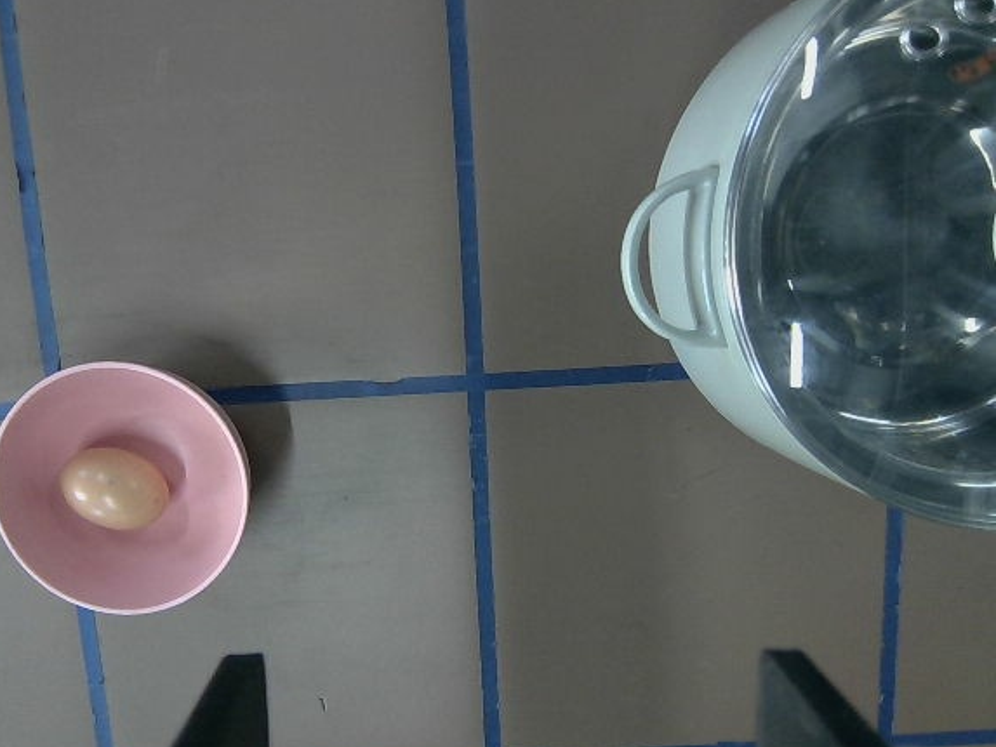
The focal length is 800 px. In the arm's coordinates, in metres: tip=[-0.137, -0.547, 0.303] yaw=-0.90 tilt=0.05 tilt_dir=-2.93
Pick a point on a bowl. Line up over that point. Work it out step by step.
Bowl: pixel (197, 548)
Spot straight below the gripper: (478, 403)
Error right in the picture ~ -0.158 m
Error up in the picture ~ -0.077 m
Picture right, in the arm's axes = (cos(yaw), sin(yaw)) = (cos(-0.90), sin(-0.90)) = (0.622, -0.783)
Picture up, in the arm's axes = (-sin(yaw), cos(yaw)) = (0.783, 0.622)
Move = error right * picture right + error up * picture up = -0.158 * (0.622, -0.783) + (-0.077) * (0.783, 0.622) = (-0.159, 0.076) m
Goal = tip + move = (-0.137, -0.547) + (-0.159, 0.076) = (-0.296, -0.471) m
Distance to move = sqrt((-0.159)**2 + 0.076**2) = 0.176 m
Already lined up (within 0.02 m)? 0.176 >= 0.02, so no
